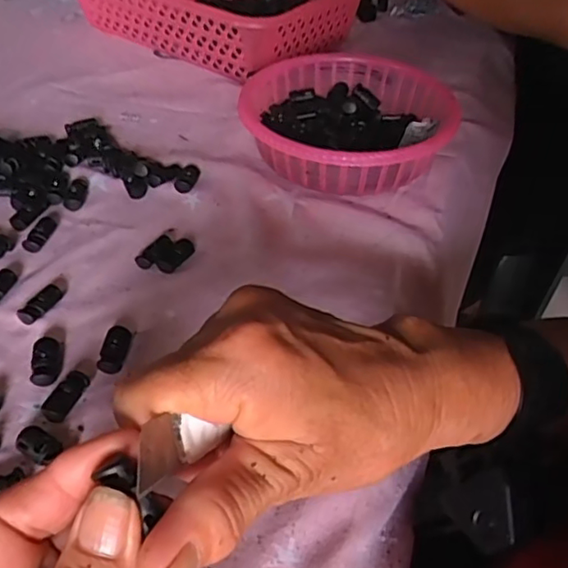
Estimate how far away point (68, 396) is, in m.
0.306
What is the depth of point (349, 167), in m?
0.465
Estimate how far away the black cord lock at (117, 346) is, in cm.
33.5
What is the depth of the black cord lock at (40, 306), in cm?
35.2
